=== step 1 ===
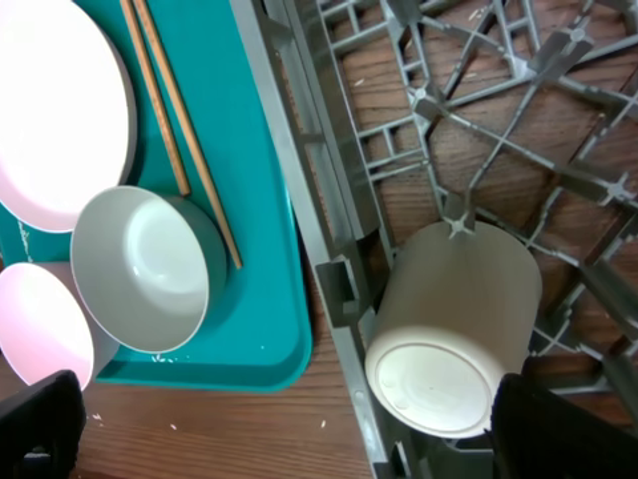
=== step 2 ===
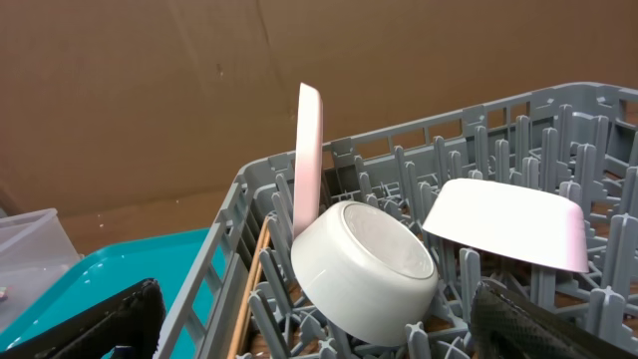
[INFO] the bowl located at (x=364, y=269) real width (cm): 10
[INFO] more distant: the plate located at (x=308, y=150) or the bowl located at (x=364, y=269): plate
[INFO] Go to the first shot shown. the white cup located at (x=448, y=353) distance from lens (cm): 16
